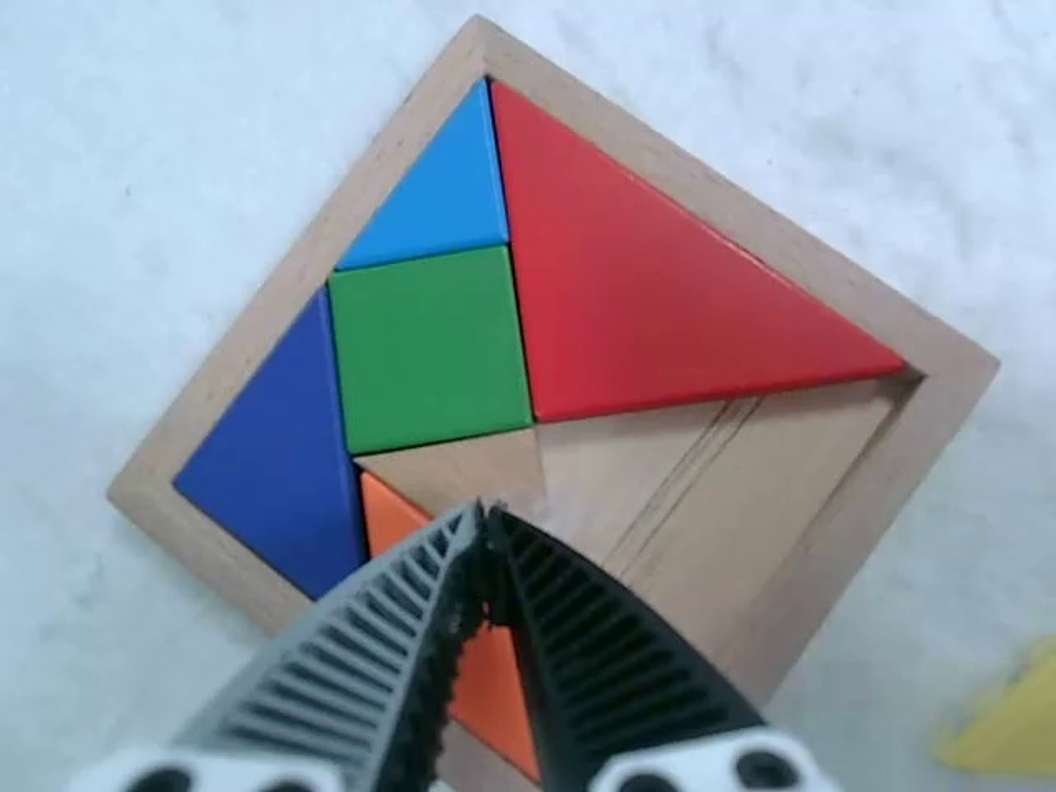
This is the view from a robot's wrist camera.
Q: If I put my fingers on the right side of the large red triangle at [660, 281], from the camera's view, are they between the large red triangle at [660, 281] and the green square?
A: No.
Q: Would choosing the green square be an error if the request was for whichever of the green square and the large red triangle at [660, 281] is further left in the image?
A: No.
